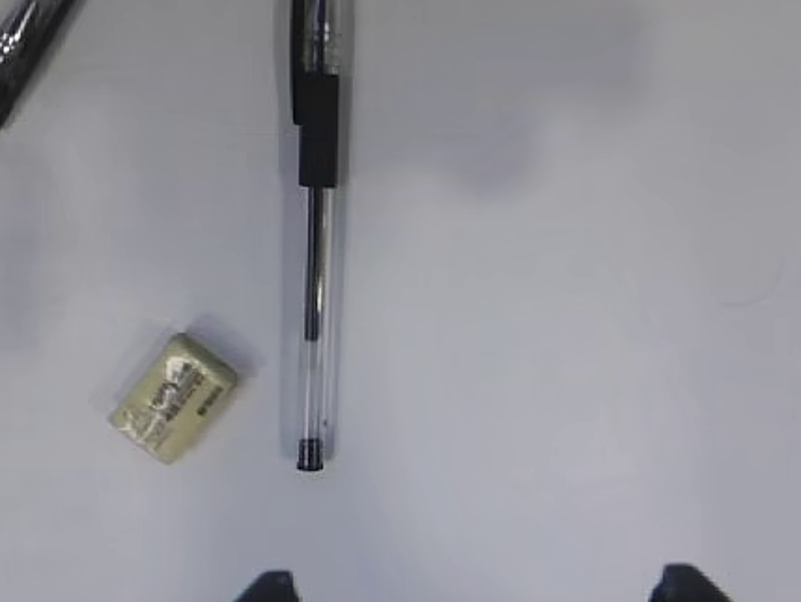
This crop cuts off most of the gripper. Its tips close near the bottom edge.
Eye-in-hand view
Along the gripper's axis, how far is the small eraser ahead of the jaws?
A) 14 centimetres
B) 8 centimetres
C) 5 centimetres
D) 25 centimetres
Answer: A
lateral offset of the small eraser from the gripper fingers?
A) right 8 centimetres
B) left 8 centimetres
Answer: B
